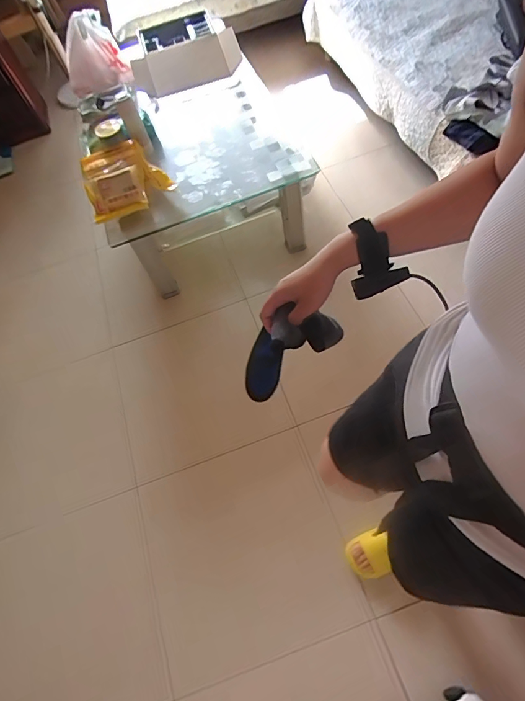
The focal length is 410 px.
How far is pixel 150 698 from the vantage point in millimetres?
1114

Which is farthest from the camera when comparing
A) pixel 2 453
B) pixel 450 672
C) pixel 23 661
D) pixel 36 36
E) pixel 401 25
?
pixel 36 36

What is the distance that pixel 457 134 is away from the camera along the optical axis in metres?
1.433

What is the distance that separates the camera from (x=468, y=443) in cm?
36.7

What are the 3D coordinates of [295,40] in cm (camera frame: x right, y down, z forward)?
(19.0, -179.7, 230.5)

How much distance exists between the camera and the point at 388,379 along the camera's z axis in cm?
61.8

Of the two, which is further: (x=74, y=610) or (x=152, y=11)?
(x=152, y=11)

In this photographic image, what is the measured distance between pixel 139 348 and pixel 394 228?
4.422 feet

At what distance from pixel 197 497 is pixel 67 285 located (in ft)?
3.527

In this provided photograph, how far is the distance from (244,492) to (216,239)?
3.163 ft

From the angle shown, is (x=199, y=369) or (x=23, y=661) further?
(x=199, y=369)

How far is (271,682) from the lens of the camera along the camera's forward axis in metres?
1.099

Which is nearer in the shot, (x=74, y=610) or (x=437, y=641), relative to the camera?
(x=437, y=641)

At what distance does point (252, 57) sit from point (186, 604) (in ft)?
8.386

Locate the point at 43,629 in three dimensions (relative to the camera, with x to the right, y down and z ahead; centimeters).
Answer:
(-66.0, 84.0, 124.4)

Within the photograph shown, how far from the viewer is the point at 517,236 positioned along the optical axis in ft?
0.801

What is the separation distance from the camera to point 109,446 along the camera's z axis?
1.542 metres

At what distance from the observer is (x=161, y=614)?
1.230 m

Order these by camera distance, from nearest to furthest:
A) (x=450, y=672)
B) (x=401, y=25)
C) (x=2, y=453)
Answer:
(x=450, y=672) → (x=2, y=453) → (x=401, y=25)

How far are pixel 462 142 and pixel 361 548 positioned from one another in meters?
1.394

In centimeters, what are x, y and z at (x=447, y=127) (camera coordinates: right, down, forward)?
(67.5, -81.7, 146.0)

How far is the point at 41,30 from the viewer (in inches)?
82.87

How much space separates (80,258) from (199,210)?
72.0cm
